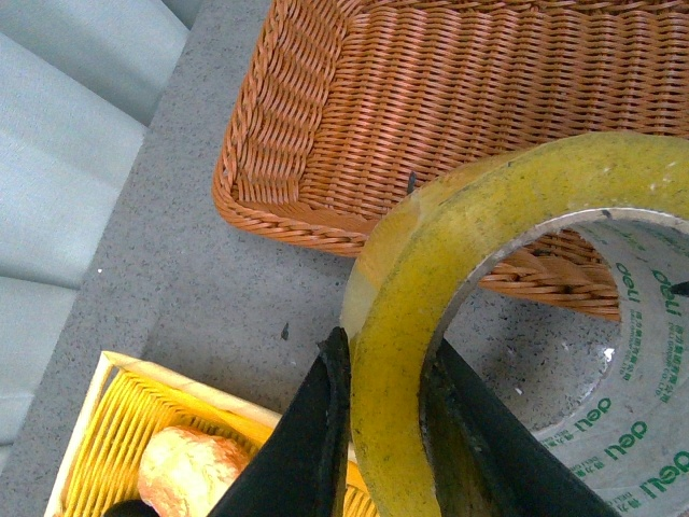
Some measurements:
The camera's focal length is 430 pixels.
pixel 396,254 or pixel 406,191 nearer to camera
Use a full sentence. Answer: In the comparison between pixel 396,254 and pixel 406,191, the closer to the camera is pixel 396,254.
Can you see whether pixel 166,219 or pixel 368,416 is farther from the camera? Use a full sentence. Answer: Of pixel 166,219 and pixel 368,416, the one with the larger depth is pixel 166,219.
Pixel 86,29 is how far from the camera, in m? A rough figure will do. Use a full sentence. Answer: Pixel 86,29 lies at roughly 0.36m from the camera.
the depth at pixel 375,361, in m? A rough figure will do. Use a full sentence. Answer: Pixel 375,361 appears at a camera distance of 0.08m.
